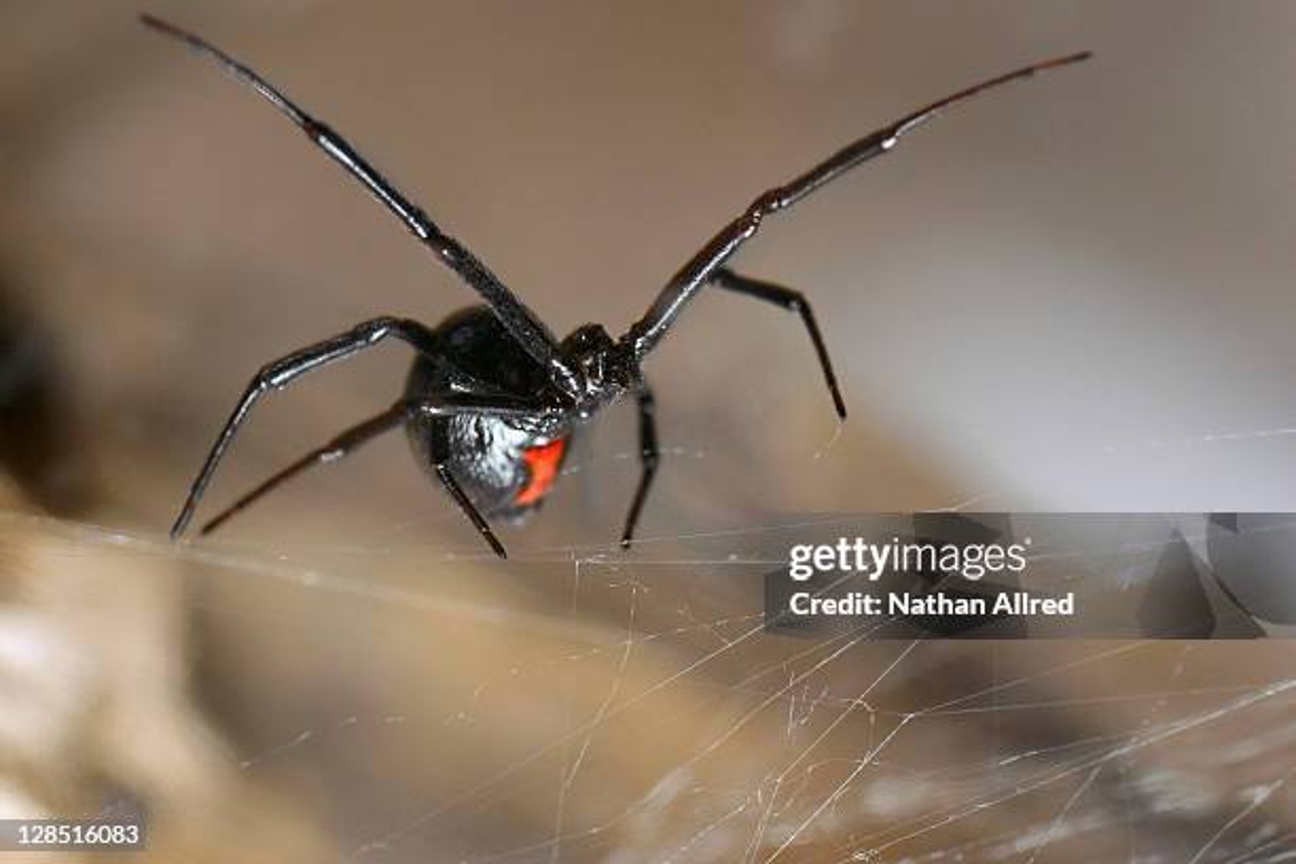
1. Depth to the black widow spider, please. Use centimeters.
7.3cm
